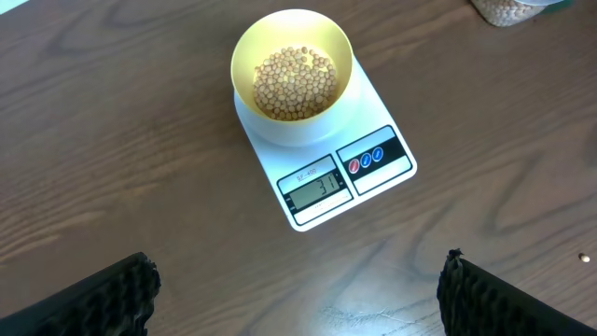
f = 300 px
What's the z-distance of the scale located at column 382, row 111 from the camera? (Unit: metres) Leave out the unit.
0.335
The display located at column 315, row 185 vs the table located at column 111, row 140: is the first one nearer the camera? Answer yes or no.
Yes
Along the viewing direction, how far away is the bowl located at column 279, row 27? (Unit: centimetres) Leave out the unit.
31.3
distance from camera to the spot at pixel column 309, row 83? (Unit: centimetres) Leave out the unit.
32.1
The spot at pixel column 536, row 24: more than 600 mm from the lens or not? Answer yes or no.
No
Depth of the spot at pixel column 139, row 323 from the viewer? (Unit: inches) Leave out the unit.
3.6
